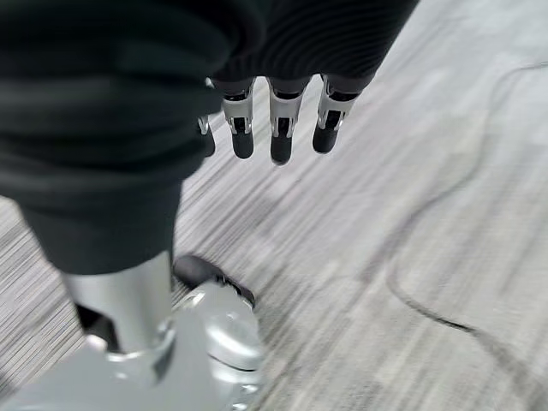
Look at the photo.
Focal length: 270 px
**Question:** How far off is the spot at x=120, y=255 from whoever took this picture?
**Answer:** approximately 110 mm

**Question:** From the camera, how far is the spot at x=493, y=314?
**Answer:** approximately 535 mm

**Question:** Please tell me the depth of the spot at x=135, y=137 as seen from the camera.
**Answer:** approximately 66 mm

**Question:** depth from camera for the spot at x=256, y=211
**Answer:** approximately 597 mm

**Question:** What's the depth of the spot at x=448, y=306 in this frame?
**Answer:** approximately 538 mm

**Question:** Judging from the image, how far is the spot at x=388, y=263 from the spot at x=256, y=211?
**Answer:** approximately 298 mm

